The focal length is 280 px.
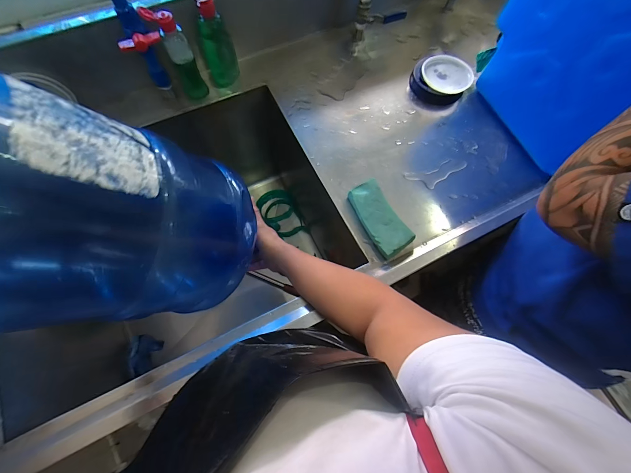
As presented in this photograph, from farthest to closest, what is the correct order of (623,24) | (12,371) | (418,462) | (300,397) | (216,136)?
(216,136) > (12,371) > (623,24) > (300,397) > (418,462)

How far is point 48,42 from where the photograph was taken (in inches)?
18.73

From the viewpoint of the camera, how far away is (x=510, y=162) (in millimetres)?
582

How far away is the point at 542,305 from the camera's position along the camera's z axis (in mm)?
405

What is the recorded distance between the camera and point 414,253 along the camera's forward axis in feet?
1.706

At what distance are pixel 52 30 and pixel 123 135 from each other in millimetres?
367

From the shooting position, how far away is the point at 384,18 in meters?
0.612

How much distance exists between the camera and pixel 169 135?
74.3 cm

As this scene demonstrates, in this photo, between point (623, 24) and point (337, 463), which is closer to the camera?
point (337, 463)

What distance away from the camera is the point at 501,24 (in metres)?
0.526

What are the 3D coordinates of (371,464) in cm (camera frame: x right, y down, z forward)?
(2.9, 11.8, 14.7)

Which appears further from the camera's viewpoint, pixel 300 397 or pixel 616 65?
pixel 616 65

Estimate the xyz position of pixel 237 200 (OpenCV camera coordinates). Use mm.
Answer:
(-112, -52, 411)

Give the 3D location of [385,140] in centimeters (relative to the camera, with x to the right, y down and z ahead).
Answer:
(14.7, -20.2, 59.5)

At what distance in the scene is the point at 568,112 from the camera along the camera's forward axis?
456 mm

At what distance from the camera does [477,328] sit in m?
0.533

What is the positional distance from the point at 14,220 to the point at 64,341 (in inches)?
13.25

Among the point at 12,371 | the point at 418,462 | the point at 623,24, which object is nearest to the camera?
the point at 418,462

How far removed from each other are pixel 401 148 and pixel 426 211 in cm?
14.5

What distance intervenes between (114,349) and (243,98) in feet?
2.561

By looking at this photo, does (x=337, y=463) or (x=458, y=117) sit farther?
(x=458, y=117)

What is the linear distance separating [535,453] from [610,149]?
0.325m

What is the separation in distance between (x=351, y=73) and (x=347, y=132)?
0.523ft
